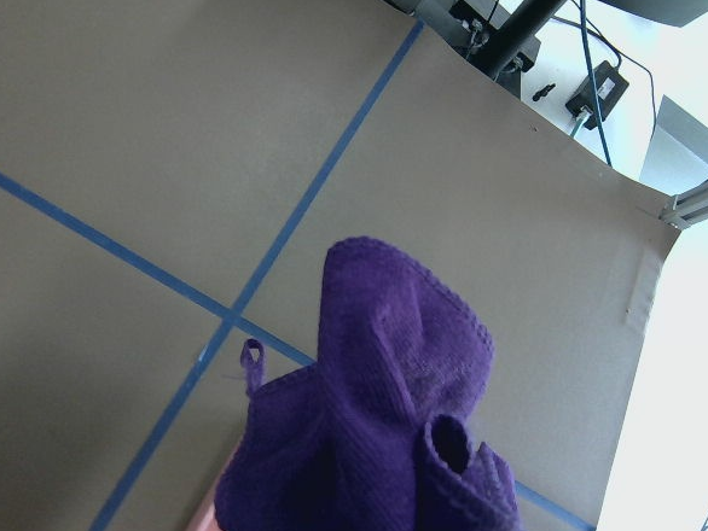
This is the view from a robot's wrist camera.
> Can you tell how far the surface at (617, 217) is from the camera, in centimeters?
The surface at (617, 217) sits about 65.5 cm away.
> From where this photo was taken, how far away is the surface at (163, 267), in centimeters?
Its depth is about 46.0 cm.
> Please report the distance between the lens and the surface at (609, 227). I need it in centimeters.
That's 64.5 cm.
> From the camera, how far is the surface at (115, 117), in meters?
0.482 m.
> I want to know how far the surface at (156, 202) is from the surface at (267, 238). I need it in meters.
About 0.098 m, straight-line.
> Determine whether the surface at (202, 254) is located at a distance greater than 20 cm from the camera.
Yep
